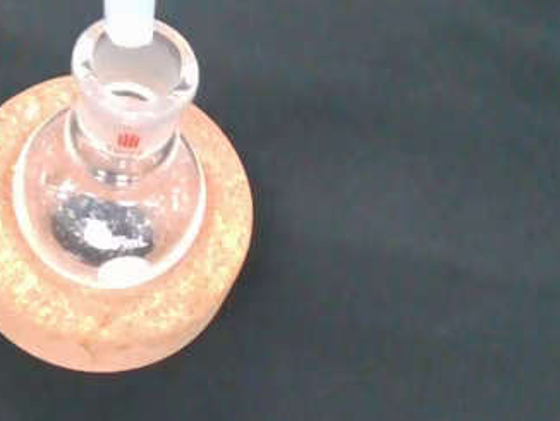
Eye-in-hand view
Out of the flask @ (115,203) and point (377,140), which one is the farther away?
Point (377,140).
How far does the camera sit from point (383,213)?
Around 12.9 inches.
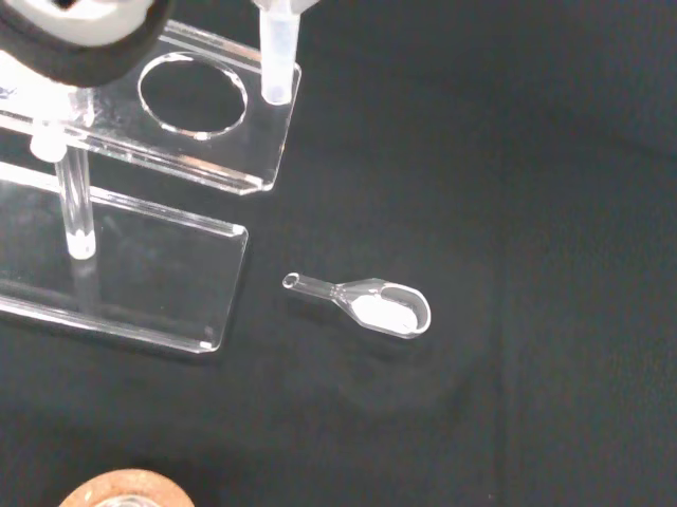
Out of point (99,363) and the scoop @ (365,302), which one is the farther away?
The scoop @ (365,302).
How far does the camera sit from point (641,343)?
Around 20.3 inches.
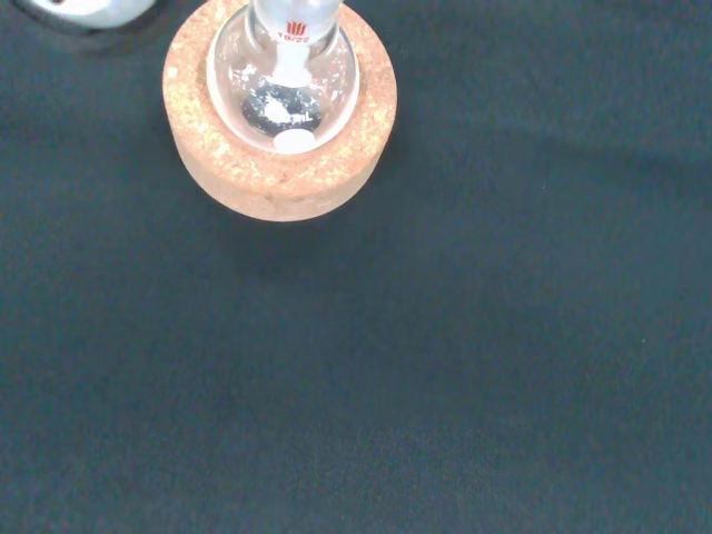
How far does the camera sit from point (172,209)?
Around 9.5 inches.
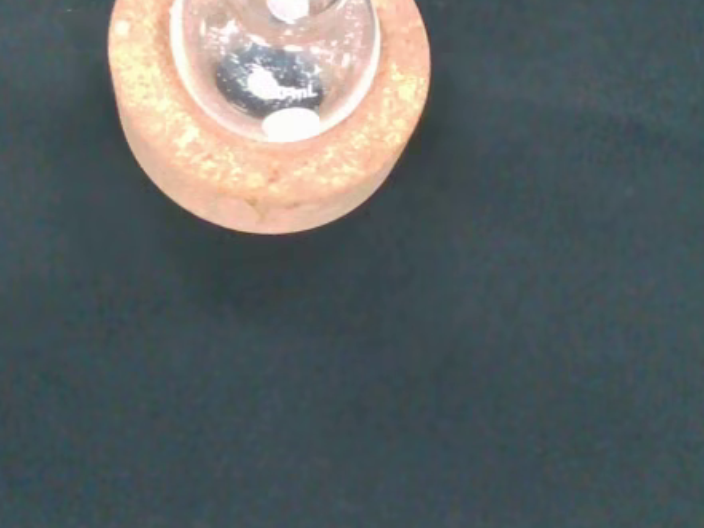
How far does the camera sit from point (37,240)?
Around 9.6 inches.
